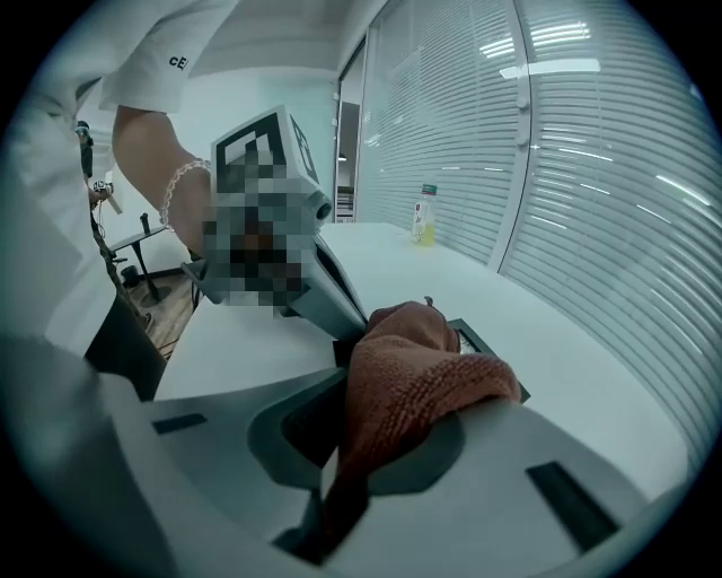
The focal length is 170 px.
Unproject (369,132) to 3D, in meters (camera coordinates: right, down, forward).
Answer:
(0.045, -0.938, 0.832)

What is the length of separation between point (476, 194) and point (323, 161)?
1.79 meters

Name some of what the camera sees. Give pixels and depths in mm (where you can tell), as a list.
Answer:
- cloth [417,378]
- bottle [425,213]: 459 mm

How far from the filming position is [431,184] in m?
0.42

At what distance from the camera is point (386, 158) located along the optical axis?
0.76 meters

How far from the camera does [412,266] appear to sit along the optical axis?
0.36m

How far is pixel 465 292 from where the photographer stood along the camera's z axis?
281mm

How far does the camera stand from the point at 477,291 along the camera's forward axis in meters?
0.29

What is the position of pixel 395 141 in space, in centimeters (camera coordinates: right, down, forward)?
(15.8, -69.0, 66.1)

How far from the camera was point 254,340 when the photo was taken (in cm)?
18.0

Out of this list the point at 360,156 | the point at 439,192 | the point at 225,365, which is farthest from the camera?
the point at 360,156

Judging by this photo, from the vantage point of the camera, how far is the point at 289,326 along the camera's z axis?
0.20 m

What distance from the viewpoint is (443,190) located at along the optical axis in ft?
1.68

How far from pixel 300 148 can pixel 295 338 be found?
18.9 centimetres

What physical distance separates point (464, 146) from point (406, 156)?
0.30 metres

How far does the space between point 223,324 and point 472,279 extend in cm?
45.3

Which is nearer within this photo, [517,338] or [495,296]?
[517,338]

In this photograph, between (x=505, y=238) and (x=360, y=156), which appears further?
(x=360, y=156)
